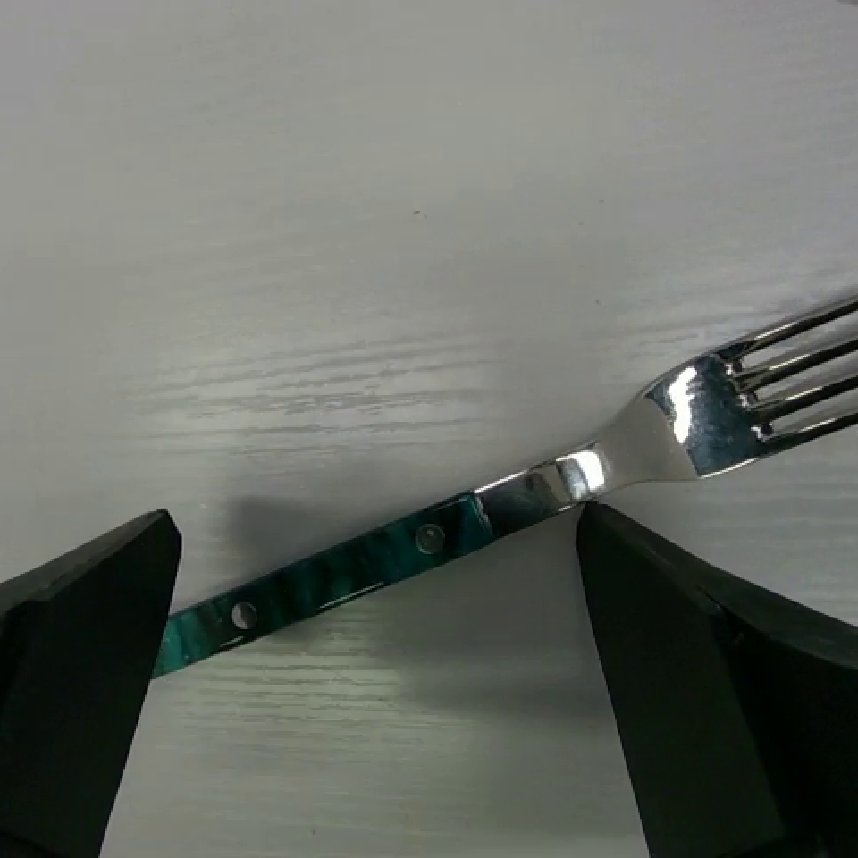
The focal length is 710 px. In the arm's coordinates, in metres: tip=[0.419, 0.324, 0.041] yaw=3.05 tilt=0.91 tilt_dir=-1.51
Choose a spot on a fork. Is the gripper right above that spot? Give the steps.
Fork: at (706, 419)
Where the gripper would land: (381, 523)
Offset right in the image ≈ 0.066 m
Offset up in the image ≈ 0.021 m
Image right, in the arm's axes = (cos(yaw), sin(yaw)) = (cos(3.05), sin(3.05)) = (-0.996, 0.091)
Image up, in the arm's axes = (-sin(yaw), cos(yaw)) = (-0.091, -0.996)
Move = offset right × image right + offset up × image up = 0.066 × (-0.996, 0.091) + 0.021 × (-0.091, -0.996) = (-0.068, -0.015) m
Goal = tip + move = (0.419, 0.324) + (-0.068, -0.015) = (0.351, 0.309) m
Length of the move = √((-0.068)² + (-0.015)²) = 0.070 m
Lined up (within 0.02 m)? 0.070 ≥ 0.02, so no
